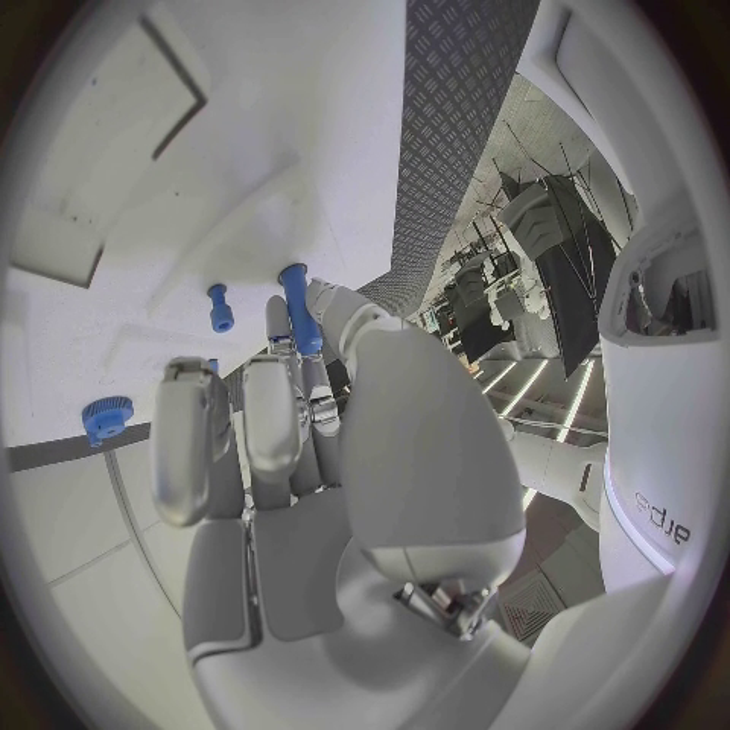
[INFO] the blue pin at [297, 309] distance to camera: 0.12 m
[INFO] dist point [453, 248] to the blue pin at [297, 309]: 2.47 m
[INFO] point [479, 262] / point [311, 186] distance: 2.20 m
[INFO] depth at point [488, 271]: 2.33 m
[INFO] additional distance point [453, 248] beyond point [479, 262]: 0.31 m
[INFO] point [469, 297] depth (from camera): 1.79 m
